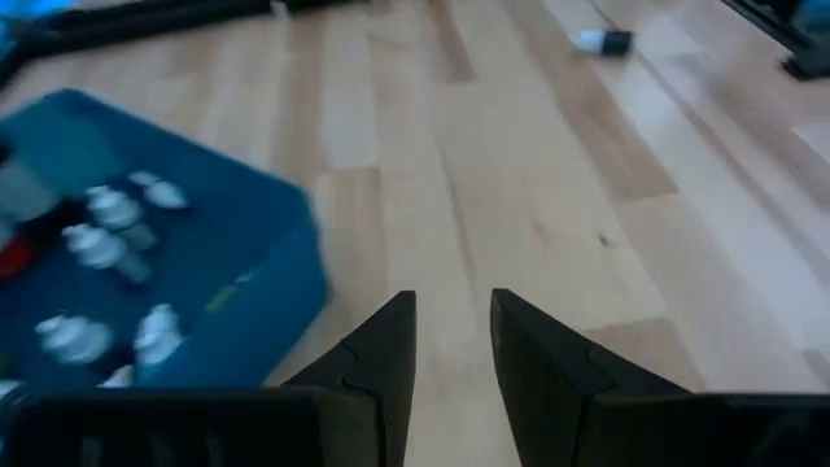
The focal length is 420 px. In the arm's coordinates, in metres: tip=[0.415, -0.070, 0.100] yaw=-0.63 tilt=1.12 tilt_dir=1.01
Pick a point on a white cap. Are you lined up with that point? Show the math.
White cap: at (117, 212)
Where the gripper would land if lowered vertically: (474, 440)
Error right in the picture ~ -0.202 m
Error up in the picture ~ 0.123 m
Picture right, in the arm's axes = (cos(yaw), sin(yaw)) = (cos(-0.63), sin(-0.63)) = (0.808, -0.589)
Picture up, in the arm's axes = (-sin(yaw), cos(yaw)) = (0.589, 0.808)
Move = error right * picture right + error up * picture up = -0.202 * (0.808, -0.589) + 0.123 * (0.589, 0.808) = (-0.091, 0.218) m
Target = tip + move = (0.415, -0.070) + (-0.091, 0.218) = (0.324, 0.148) m
Distance to move = sqrt((-0.091)**2 + 0.218**2) = 0.236 m
Lined up (within 0.02 m)? 0.236 >= 0.02, so no
